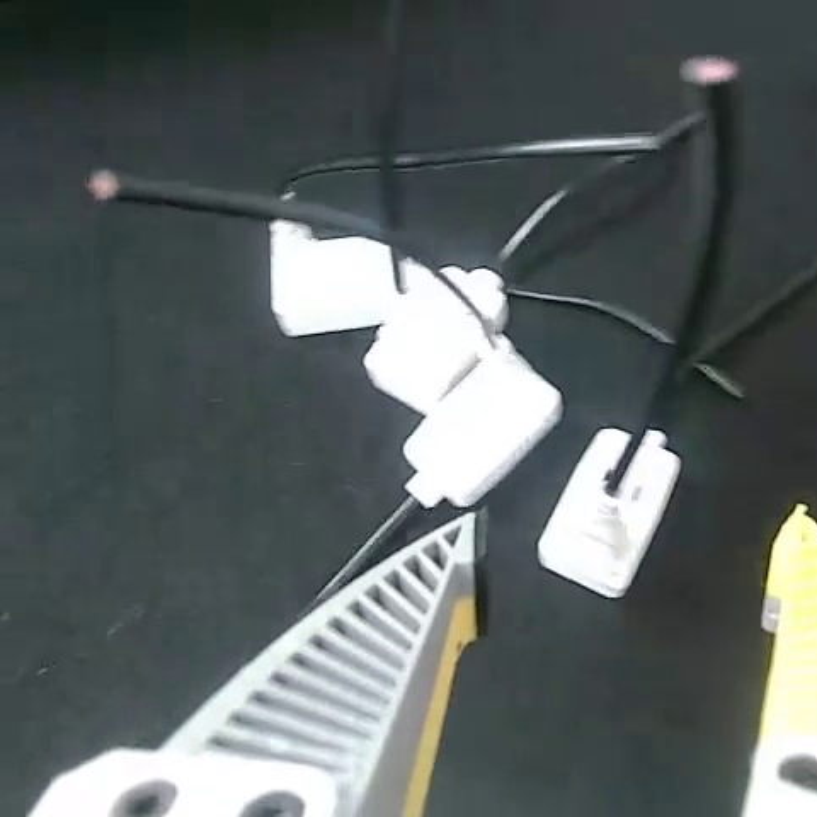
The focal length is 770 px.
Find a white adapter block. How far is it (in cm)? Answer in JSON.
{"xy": [598, 535], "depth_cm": 23.4}
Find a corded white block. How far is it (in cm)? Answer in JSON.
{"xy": [484, 426], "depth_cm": 25.3}
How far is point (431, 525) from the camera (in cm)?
26.2
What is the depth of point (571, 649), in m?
0.246
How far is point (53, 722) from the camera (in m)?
0.241
